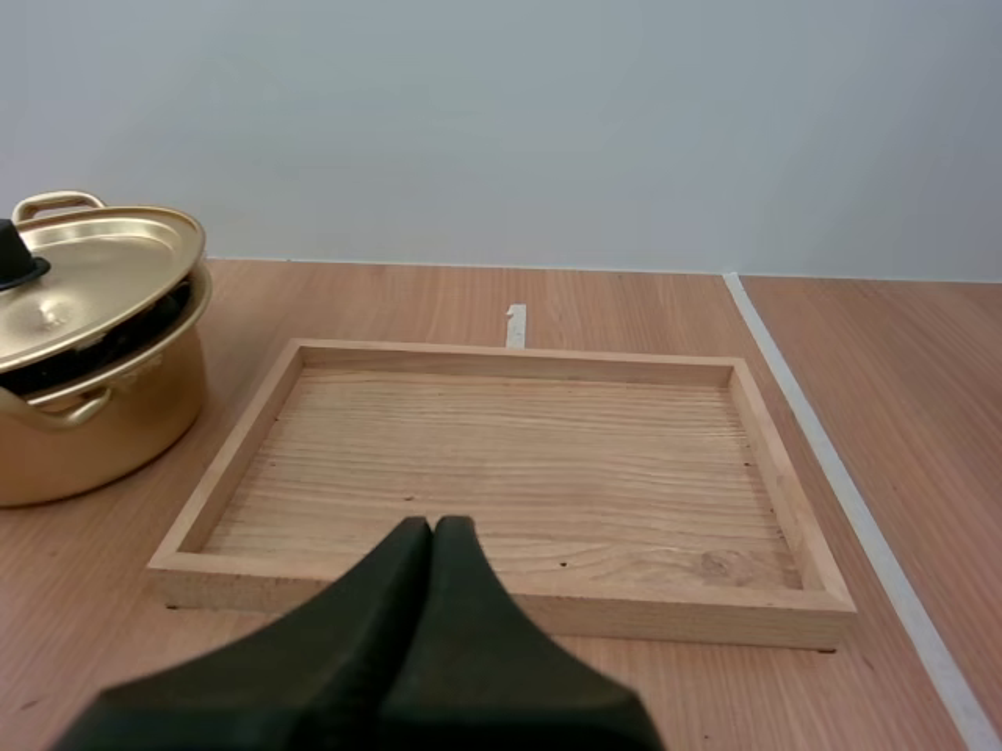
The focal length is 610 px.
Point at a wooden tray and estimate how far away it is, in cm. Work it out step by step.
Position in the image: (628, 484)
Endpoints: (207, 472), (808, 505)
Apparent size = sqrt((808 - 207)^2 + (505 - 472)^2) = 602 px
Physical size: about 25.8 cm
Depth = focal length * physical size / apparent size = 610 * 25.8 / 602 = 26.1 cm
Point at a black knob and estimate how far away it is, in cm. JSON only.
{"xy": [22, 266], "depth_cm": 27.4}
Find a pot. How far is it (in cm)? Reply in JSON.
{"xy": [102, 368], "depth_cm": 24.9}
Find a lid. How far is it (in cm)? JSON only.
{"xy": [102, 262], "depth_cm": 29.6}
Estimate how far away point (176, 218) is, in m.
0.329
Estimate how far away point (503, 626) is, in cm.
7.5
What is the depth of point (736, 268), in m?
0.473
